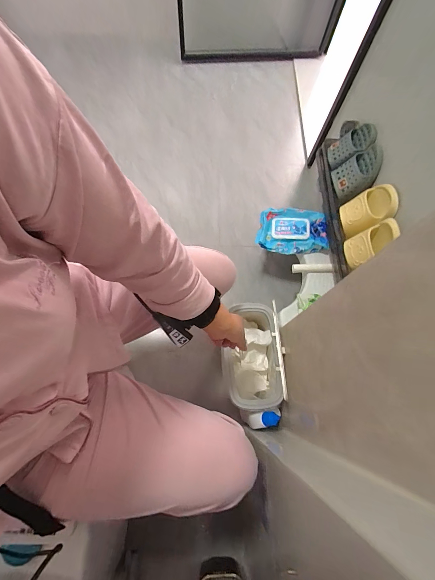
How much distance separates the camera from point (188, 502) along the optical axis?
35.5 centimetres

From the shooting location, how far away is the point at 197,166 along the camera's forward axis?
3.900 feet

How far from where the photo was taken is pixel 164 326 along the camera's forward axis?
428 millimetres

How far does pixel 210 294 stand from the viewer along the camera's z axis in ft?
1.37

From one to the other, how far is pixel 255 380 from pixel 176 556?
1.624 feet

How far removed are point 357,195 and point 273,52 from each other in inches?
47.54

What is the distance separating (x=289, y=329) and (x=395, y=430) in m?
0.36

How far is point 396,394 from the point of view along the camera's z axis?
30.9 cm

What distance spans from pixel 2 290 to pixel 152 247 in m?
0.16

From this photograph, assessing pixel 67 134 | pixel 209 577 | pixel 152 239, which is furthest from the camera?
pixel 209 577

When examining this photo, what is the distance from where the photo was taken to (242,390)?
716mm

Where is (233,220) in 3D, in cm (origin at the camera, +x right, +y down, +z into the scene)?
(6.3, -27.1, 108.0)

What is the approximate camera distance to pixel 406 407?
29.5cm

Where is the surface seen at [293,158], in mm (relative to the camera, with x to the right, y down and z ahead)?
(328, -567, 1192)

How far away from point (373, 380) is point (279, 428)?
0.41 meters

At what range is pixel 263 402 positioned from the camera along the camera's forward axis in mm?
655

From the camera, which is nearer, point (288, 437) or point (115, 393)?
point (115, 393)

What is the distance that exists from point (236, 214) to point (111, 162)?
890mm

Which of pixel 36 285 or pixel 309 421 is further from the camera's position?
pixel 309 421

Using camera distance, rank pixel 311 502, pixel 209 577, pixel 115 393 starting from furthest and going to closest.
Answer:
pixel 311 502 → pixel 209 577 → pixel 115 393

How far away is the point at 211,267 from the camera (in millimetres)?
610

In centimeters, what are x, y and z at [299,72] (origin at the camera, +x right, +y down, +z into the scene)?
(43.9, -116.2, 148.2)

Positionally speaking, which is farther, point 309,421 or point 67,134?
point 309,421
